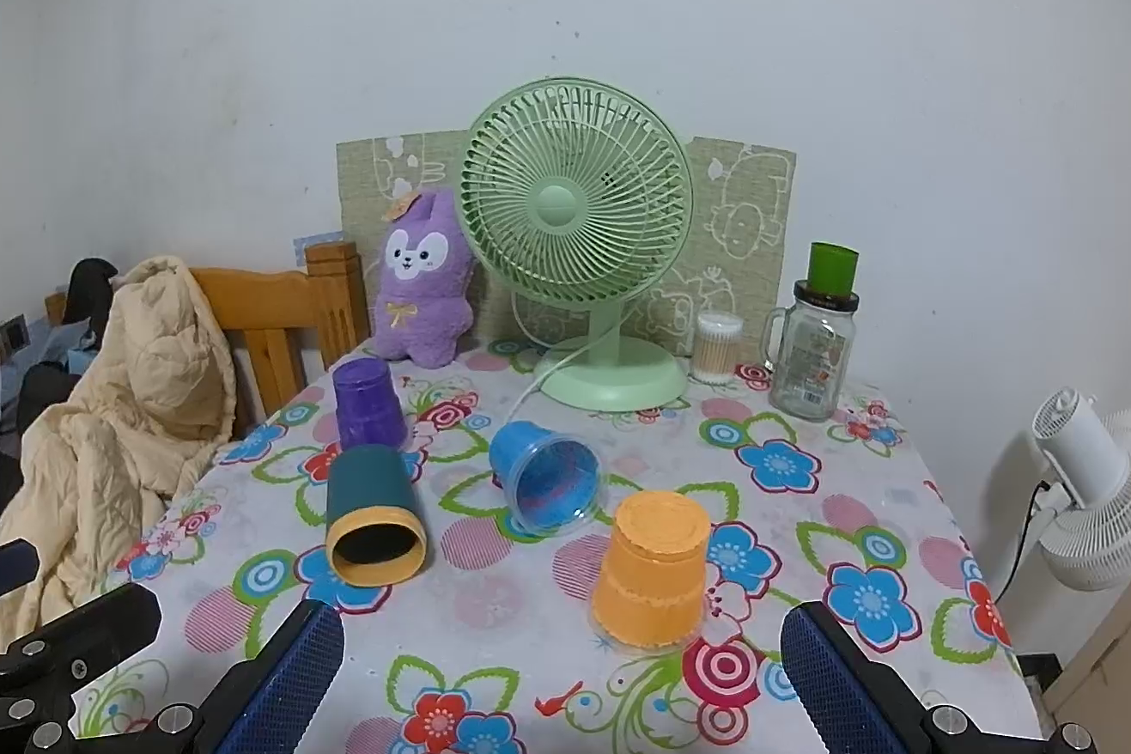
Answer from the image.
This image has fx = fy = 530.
<question>If the purple cup seen at (367, 399) slides left in the image, does the sideways gap between it and the green fan get smaller?</question>
<answer>no</answer>
<question>Making a two-panel strip of the purple cup seen at (367, 399) and the green lid arranged as they are in the photo, which panel goes on the right, the green lid or the purple cup seen at (367, 399)?</question>
<answer>the green lid</answer>
<question>Moving the green lid and the orange cup seen at (648, 597) only sideways so that one eclipses the other as seen from the camera, which does the eclipsing, the green lid or the orange cup seen at (648, 597)?</question>
<answer>the orange cup</answer>
<question>If a sheet were pulled sideways across the picture so it covered the green lid before the blue cup seen at (548, 473), which side would it come from, right or left?</question>
<answer>right</answer>
<question>Assuming identical actual sizes, which would cover more pixels: the orange cup seen at (648, 597) or the green lid?</question>
<answer>the orange cup</answer>
